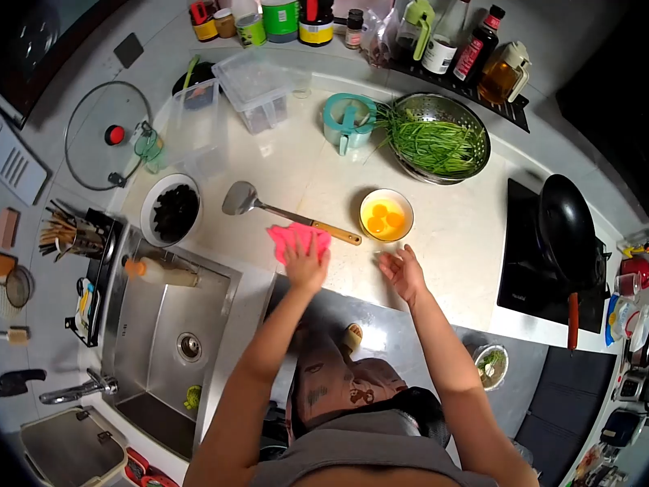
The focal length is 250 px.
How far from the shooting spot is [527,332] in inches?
21.45

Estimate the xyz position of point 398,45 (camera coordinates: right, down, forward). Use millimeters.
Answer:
(169, -469, 434)

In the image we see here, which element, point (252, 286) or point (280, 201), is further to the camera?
point (280, 201)

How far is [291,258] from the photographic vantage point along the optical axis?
1.910 ft

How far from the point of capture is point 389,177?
25.84 inches

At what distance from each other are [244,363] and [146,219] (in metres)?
0.49

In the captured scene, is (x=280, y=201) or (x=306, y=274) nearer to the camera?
(x=306, y=274)

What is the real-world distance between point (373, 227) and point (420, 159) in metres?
0.24

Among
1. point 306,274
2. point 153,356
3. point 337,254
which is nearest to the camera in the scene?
point 306,274

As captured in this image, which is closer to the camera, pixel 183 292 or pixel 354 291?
pixel 354 291

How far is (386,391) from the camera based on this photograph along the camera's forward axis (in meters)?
0.45

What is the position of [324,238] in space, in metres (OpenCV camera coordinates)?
(-0.001, -0.011, 0.591)

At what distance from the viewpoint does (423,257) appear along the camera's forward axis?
0.60 metres

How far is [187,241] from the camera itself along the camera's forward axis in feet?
1.94

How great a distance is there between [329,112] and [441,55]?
33.0cm

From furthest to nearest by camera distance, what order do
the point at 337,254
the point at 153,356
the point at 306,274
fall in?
the point at 153,356 > the point at 337,254 > the point at 306,274

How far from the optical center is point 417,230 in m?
0.61

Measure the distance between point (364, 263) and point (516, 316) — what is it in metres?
0.51

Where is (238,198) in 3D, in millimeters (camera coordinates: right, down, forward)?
(-230, -119, 632)

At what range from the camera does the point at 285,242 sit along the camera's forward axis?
1.967 ft

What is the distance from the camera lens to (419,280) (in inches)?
18.30

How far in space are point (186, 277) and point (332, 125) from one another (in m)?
0.66

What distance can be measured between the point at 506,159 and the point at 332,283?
742 mm
